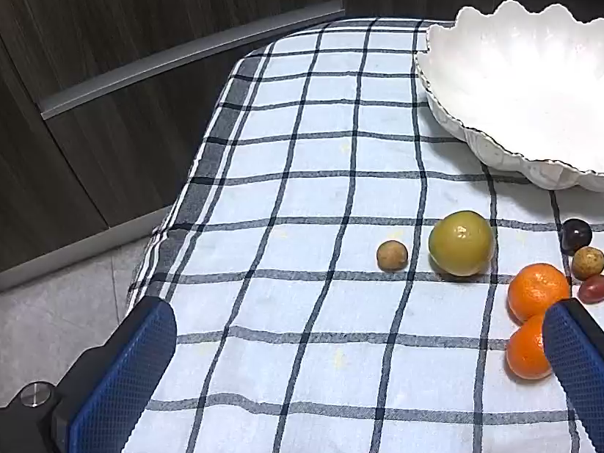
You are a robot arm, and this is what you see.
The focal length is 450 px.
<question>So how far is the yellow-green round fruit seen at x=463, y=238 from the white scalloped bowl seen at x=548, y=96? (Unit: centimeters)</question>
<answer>25.3</answer>
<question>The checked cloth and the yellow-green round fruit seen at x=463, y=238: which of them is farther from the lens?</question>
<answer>yellow-green round fruit</answer>
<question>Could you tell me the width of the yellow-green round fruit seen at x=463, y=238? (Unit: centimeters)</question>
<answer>4.6</answer>
